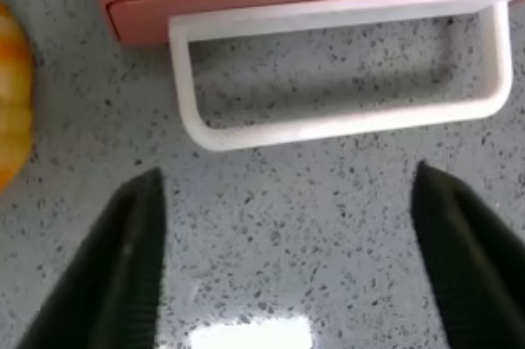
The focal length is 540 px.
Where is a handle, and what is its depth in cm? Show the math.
Pixel: (420, 5)
Endpoints: (176, 85), (510, 50)
Size in the image = √((510 − 176)² + (85 − 50)²) = 336 px
Actual size ≈ 14.8 cm
Distance = focal length × actual size ÷ size in the image = 540 × 14.8 ÷ 336 = 23.8 cm
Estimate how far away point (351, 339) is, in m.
0.286
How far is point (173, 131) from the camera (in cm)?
26.4
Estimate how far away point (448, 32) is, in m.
0.281
